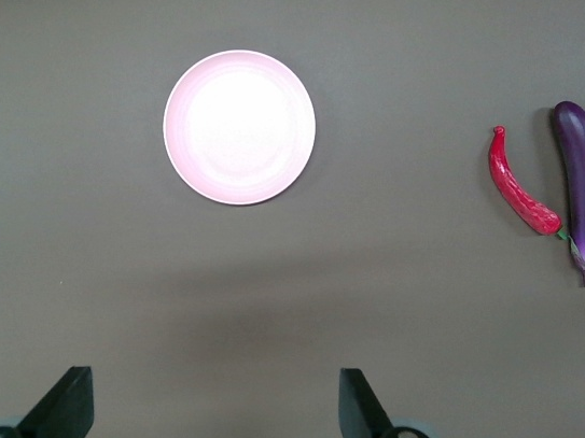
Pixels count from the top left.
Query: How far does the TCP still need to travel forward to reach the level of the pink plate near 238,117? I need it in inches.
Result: Close to 16.0 in.
